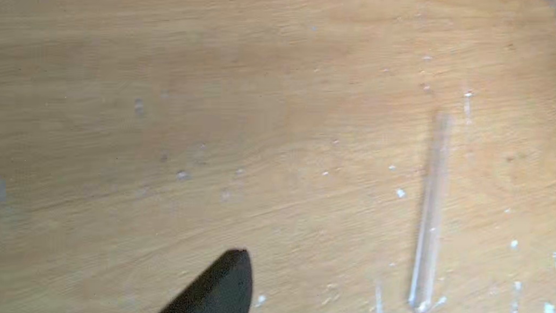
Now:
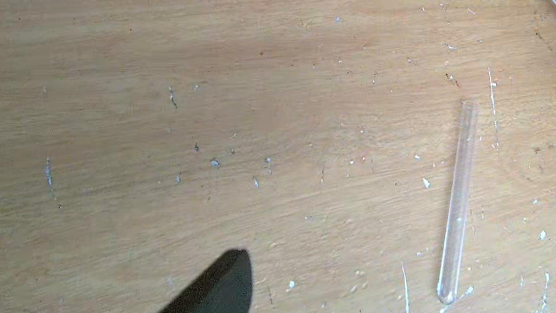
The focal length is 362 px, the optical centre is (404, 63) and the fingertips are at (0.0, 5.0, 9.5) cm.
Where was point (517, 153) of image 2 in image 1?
[490, 163]
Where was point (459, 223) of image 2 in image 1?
[432, 233]
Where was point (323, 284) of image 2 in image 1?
[293, 298]
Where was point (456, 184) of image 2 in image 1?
[431, 194]
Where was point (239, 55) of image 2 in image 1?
[211, 63]
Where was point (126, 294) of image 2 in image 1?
out of view
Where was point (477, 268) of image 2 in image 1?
[449, 278]
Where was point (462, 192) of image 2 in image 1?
[436, 202]
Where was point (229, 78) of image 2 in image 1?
[200, 86]
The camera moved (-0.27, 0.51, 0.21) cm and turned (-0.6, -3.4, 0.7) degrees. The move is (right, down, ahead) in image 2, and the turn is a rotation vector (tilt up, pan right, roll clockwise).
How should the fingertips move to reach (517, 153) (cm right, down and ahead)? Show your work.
In image 1: (490, 163)
Lens distortion: small
Without the rotation = (490, 163) rotated by (0.6, 3.4, -0.7) degrees = (514, 159)
Disparity in y = 159 − 153 = 6 px, too small to triangulate
Depth by eye ≈ 32.8 cm
Right of the camera ≈ 10.2 cm
Down from the camera ≈ 7.6 cm
Offset = (right, down, depth) − fingertips = (10.2, 7.6, 32.8) − (0.0, 5.0, 9.5) = (10.2, 2.6, 23.3) cm
Would the fingertips close on that exact spot? no
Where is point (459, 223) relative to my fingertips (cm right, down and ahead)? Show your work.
In image 1: (432, 233)
Lens distortion: small
Without the rotation = (432, 233) rotated by (0.6, 3.4, -0.7) degrees = (456, 229)
Disparity in y = 229 − 223 = 6 px, too small to triangulate
Depth by eye ≈ 29.1 cm
Right of the camera ≈ 4.3 cm
Down from the camera ≈ 12.1 cm
Offset = (right, down, depth) − fingertips = (4.3, 12.1, 29.1) − (0.0, 5.0, 9.5) = (4.3, 7.1, 19.6) cm
Would the fingertips close on that exact spot? no
